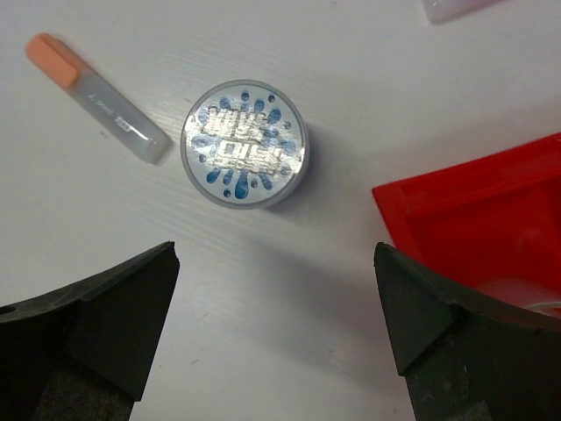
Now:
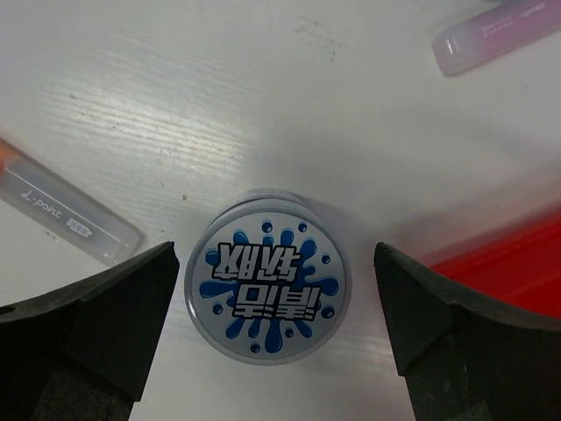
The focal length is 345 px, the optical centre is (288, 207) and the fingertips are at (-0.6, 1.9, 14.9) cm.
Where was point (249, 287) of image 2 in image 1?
[227, 143]
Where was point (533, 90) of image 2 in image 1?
[515, 39]
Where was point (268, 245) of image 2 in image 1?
[244, 111]
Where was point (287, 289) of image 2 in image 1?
[256, 147]
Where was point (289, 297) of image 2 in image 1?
[257, 153]
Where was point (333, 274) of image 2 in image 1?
[293, 139]
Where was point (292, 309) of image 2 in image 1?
[258, 164]
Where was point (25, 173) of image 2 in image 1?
[92, 82]
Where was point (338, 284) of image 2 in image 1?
[296, 147]
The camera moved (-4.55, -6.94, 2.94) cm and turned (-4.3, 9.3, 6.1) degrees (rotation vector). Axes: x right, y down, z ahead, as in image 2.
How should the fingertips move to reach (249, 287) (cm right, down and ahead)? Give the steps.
Same point in image 1: (227, 143)
Lens distortion: small
Without the rotation = (227, 143) rotated by (4.3, -9.3, -6.1) degrees = (157, 123)
Parallax in y = 123 - 287 = -164 px
Pixels from centre = 123 - 207 = -84 px
Depth = (focal length × move down - pixels from centre × move ahead) / parallax = (345 × (-6.94) - (-84) × 2.94) / (-164) = (-2394.3 - (-246.96)) / (-164) = -2147.34 / (-164) = 13.1 cm
Right of the camera = (x - centre x) × depth / focal length = (249 - 288) × 13.1 / 345 = -1.5 cm
Down from the camera = (y - centre y) × depth / focal length = (287 - 207) × 13.1 / 345 = 3.0 cm
From the fingertips = (right, down, depth) - fingertips = (-1.5, 3.0, 13.1) - (-0.6, 1.9, 14.9) = (-0.9, 1.1, -1.8) cm
Would closing now pinch that exact spot? yes
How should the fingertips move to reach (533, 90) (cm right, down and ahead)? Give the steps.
Same point in image 1: (515, 39)
Lens distortion: small
Without the rotation = (515, 39) rotated by (4.3, -9.3, -6.1) degrees = (430, 2)
Parallax in x = 430 - 533 = -103 px
Pixels from centre = 430 - 288 = 142 px
Depth = (focal length × move right - pixels from centre × move ahead) / parallax = (345 × (-4.55) - 142 × 2.94) / (-103) = (-1569.75 - 417.48) / (-103) = -1987.23 / (-103) = 19.3 cm
Right of the camera ≈ 13.9 cm
Down from the camera ≈ -6.6 cm
From the fingertips = (right, down, depth) - fingertips = (13.9, -6.6, 19.3) - (-0.6, 1.9, 14.9) = (14.5, -8.5, 4.4) cm
Would closing now pinch that exact spot? no
